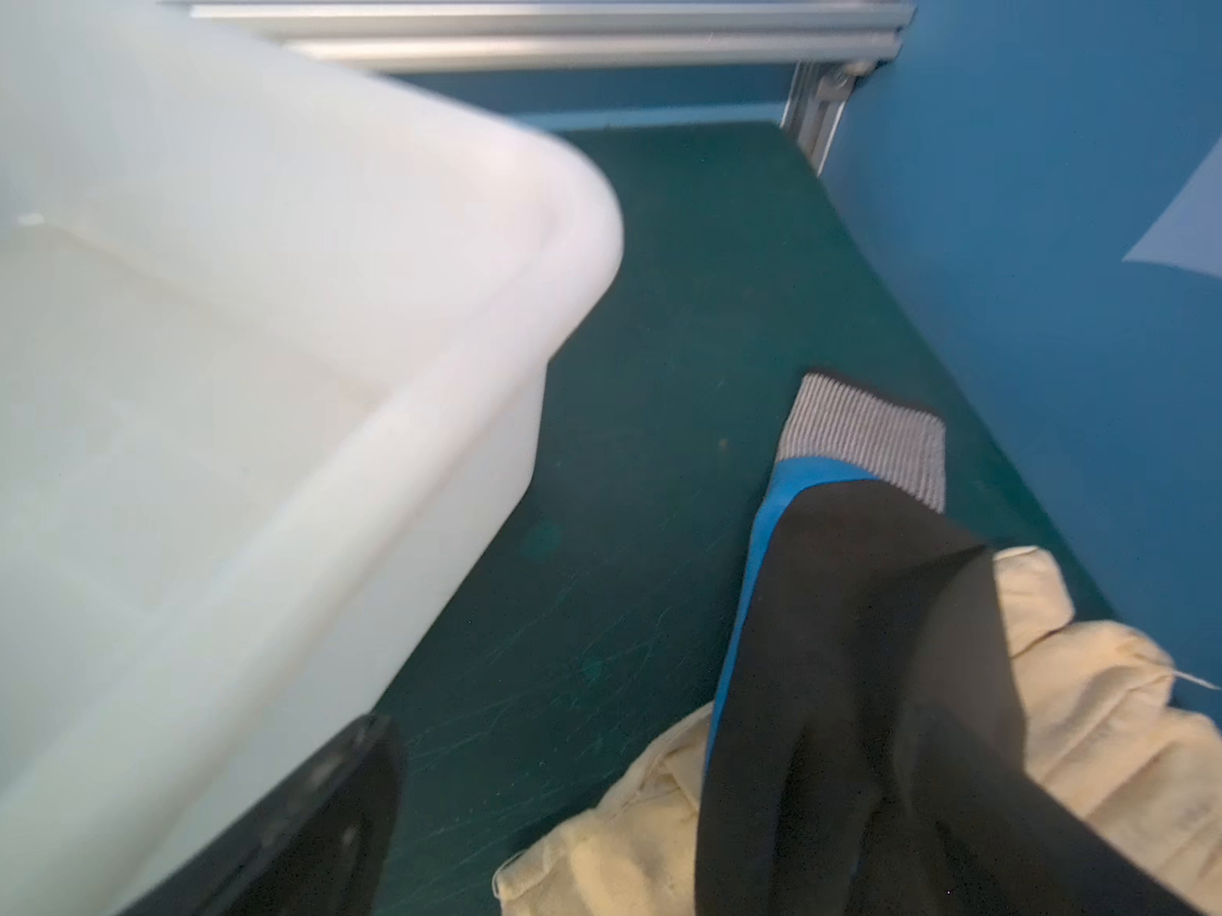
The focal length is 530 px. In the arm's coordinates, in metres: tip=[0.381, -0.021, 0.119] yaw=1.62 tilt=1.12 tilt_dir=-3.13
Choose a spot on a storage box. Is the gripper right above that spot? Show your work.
Storage box: pixel (458, 360)
Where the gripper would land: (621, 812)
Error right in the image ≈ -0.044 m
Error up in the image ≈ 0.068 m
Image right, in the arm's axes = (cos(yaw), sin(yaw)) = (cos(1.62), sin(1.62)) = (-0.049, 0.999)
Image up, in the arm's axes = (-sin(yaw), cos(yaw)) = (-0.999, -0.049)
Move = error right × image right + error up × image up = -0.044 × (-0.049, 0.999) + 0.068 × (-0.999, -0.049) = (-0.066, -0.047) m
Target = tip + move = (0.381, -0.021) + (-0.066, -0.047) = (0.315, -0.068) m
Length of the move = √((-0.066)² + (-0.047)²) = 0.081 m
Lined up (within 0.02 m)? 0.081 ≥ 0.02, so no
